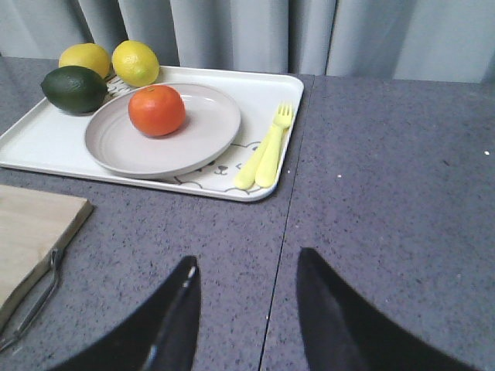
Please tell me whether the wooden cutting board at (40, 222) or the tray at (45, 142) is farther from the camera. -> The tray
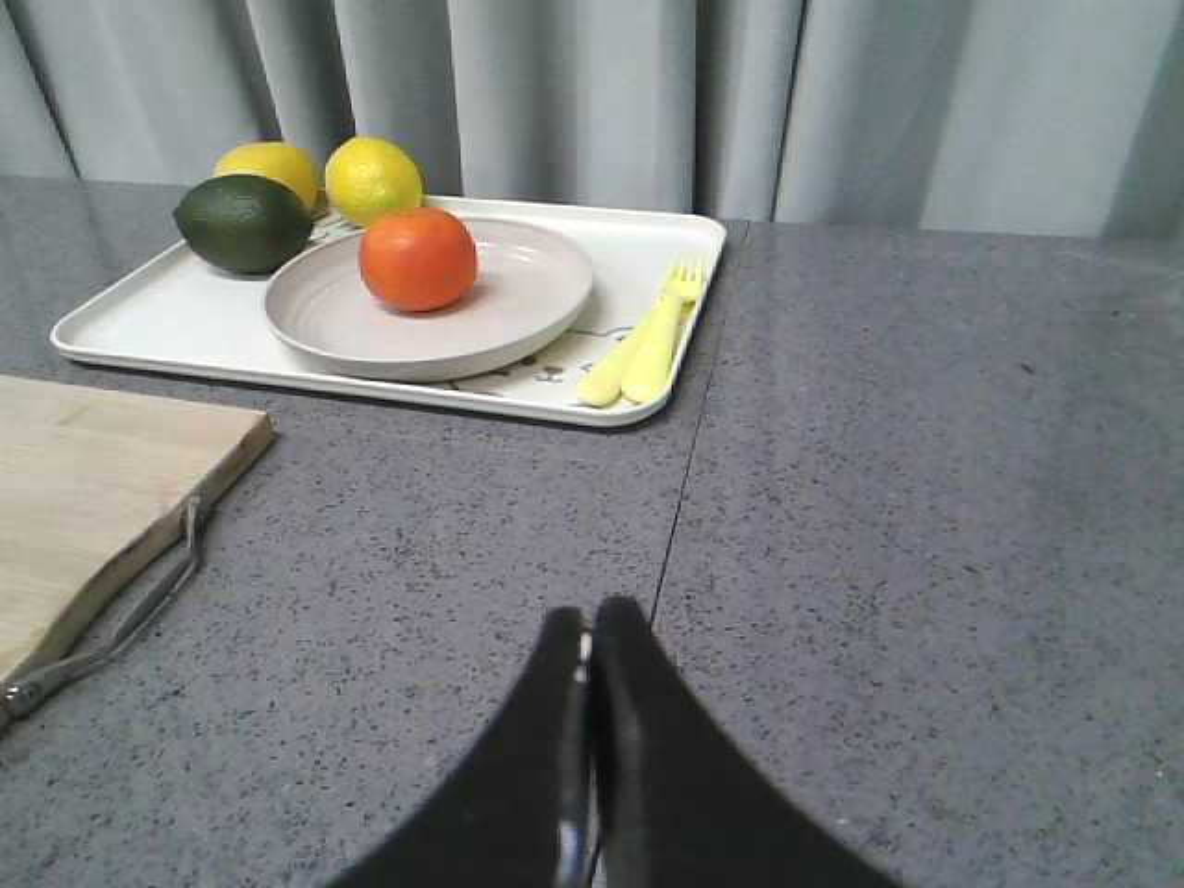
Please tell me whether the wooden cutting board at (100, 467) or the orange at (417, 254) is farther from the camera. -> The orange
